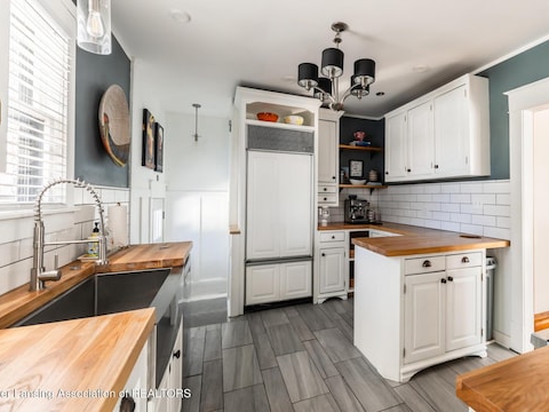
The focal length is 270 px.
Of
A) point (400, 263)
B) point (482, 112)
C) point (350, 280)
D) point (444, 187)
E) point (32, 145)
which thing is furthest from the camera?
point (350, 280)

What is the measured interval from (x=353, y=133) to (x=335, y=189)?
1.06 m

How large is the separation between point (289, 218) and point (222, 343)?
1.40m

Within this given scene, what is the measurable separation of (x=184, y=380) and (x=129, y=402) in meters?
1.48

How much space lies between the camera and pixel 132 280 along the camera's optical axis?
156 cm

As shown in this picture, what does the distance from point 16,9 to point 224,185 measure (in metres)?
2.92

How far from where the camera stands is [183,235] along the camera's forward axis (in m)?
3.94

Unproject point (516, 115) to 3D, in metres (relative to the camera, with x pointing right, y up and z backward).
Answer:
(1.99, 0.75, -1.95)

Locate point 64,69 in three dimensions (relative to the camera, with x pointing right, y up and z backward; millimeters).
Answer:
(-1079, 717, -1559)

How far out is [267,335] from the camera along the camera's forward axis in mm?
2457

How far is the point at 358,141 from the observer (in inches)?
144

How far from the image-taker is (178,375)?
148cm

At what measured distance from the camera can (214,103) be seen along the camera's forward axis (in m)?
3.62

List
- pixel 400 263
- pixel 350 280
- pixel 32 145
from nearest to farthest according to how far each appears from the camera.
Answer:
pixel 32 145 → pixel 400 263 → pixel 350 280

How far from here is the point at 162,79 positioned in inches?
119

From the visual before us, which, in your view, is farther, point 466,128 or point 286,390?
point 466,128

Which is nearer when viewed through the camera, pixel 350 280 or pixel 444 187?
pixel 444 187

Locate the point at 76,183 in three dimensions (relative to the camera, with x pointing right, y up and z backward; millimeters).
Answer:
(-866, 99, -1316)

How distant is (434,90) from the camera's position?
2.60 meters

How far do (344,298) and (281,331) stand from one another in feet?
3.41

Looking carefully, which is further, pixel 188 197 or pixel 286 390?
pixel 188 197

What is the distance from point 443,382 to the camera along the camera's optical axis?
1674 mm

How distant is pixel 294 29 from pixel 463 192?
7.16ft
